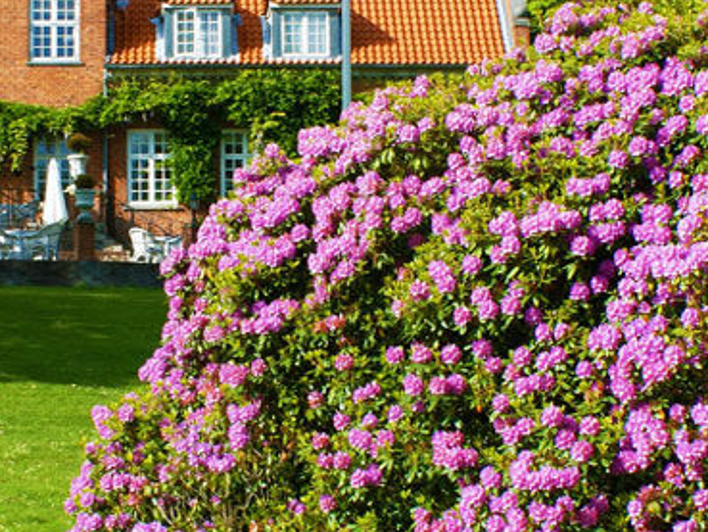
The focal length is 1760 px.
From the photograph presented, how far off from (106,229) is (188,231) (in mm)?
6540

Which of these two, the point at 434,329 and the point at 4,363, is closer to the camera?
the point at 434,329

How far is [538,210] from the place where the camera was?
6652 millimetres

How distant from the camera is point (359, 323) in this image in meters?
7.18

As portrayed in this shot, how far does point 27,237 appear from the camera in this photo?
34391 millimetres

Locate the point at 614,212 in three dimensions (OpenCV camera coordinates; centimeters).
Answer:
(96, -20, 653)

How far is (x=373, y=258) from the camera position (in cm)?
717

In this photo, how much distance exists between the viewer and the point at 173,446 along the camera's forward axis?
7825 mm

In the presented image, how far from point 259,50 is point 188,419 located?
36.7m

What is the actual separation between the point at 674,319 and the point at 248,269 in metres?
2.00

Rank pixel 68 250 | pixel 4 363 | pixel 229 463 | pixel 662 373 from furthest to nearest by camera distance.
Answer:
1. pixel 68 250
2. pixel 4 363
3. pixel 229 463
4. pixel 662 373

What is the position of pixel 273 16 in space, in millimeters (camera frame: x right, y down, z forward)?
(-2016, -6214, 43804)

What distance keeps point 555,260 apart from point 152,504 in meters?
2.50

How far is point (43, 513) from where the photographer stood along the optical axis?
12.1 m

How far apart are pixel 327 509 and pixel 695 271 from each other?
6.11 feet

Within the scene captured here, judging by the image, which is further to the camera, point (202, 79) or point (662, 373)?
point (202, 79)

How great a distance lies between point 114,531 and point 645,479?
295 centimetres

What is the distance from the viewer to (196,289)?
8.00 metres

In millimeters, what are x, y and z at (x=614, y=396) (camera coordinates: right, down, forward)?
(946, 475, 6431)

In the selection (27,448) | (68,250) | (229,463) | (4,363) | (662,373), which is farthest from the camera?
(68,250)

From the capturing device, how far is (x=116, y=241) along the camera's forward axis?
42.4m

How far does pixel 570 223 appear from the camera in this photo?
652 centimetres

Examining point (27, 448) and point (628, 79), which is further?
point (27, 448)
